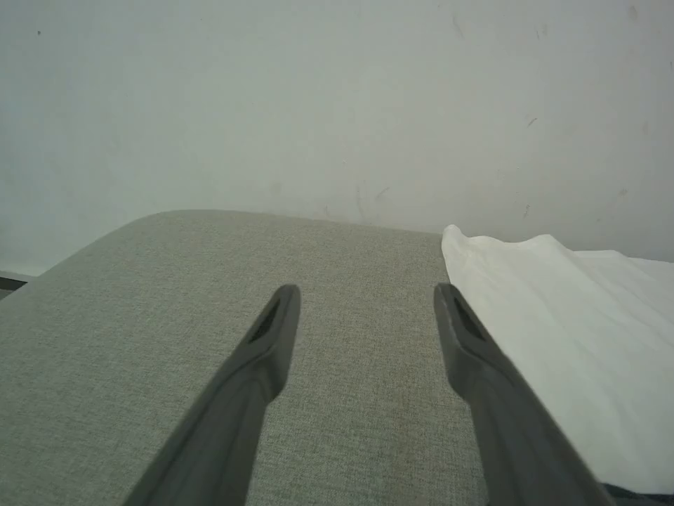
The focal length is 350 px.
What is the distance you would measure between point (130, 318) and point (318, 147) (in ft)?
1.16

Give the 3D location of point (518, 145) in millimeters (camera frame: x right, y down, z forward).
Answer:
(250, -149, 450)

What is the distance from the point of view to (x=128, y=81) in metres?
0.55

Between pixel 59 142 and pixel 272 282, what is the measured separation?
0.60 m

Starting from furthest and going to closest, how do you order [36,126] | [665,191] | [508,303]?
[36,126]
[665,191]
[508,303]

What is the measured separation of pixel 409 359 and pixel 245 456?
0.18 meters

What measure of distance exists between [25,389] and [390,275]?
0.27 meters

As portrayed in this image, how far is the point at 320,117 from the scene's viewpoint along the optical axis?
0.51m

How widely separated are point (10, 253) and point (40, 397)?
2.986ft

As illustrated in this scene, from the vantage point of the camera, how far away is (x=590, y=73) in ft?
1.24

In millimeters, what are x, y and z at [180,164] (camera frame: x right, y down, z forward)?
(-268, -152, 619)

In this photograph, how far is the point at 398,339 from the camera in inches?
9.60

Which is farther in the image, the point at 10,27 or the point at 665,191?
the point at 10,27

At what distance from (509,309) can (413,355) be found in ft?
0.32

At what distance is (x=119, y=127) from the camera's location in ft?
1.98

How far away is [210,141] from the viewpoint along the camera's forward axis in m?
0.58

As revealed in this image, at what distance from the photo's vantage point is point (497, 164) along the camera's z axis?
473 millimetres

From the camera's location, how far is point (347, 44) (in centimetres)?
44.3

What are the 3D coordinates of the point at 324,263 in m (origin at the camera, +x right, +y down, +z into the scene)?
(-0.012, 0.011, 0.342)

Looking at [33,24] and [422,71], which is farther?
[33,24]

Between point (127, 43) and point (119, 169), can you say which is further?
point (119, 169)

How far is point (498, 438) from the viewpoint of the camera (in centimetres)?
5.9

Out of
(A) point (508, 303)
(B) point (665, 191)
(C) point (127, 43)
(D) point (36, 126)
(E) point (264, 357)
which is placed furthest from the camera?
(D) point (36, 126)
